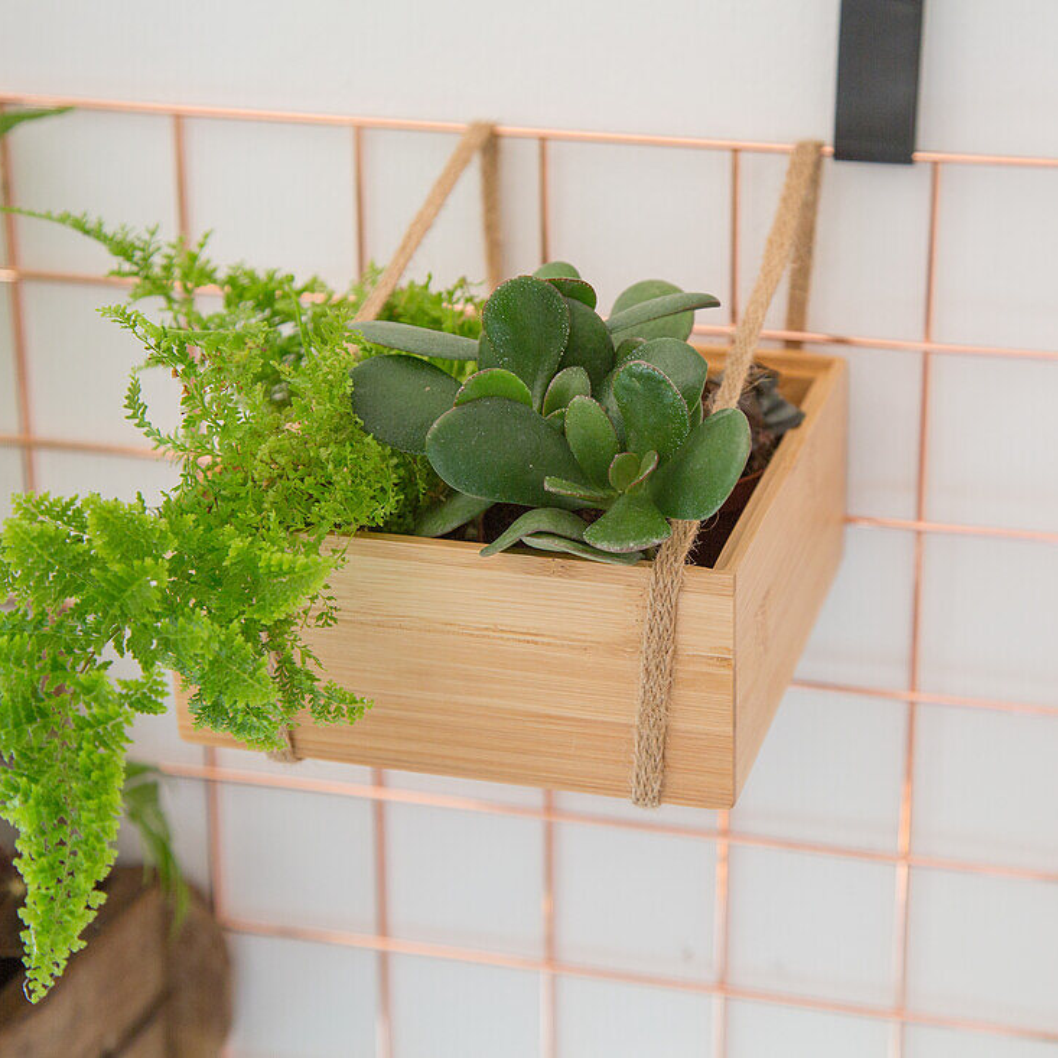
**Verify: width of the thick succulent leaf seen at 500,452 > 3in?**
No.

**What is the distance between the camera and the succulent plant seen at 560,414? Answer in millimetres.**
779mm.

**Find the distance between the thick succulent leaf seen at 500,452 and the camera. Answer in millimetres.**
753mm.

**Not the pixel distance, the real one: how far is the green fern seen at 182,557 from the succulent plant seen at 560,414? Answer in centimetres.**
13.7cm.

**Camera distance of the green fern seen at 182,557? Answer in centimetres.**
73.3cm.

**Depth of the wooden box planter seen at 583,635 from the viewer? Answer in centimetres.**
78.6cm.

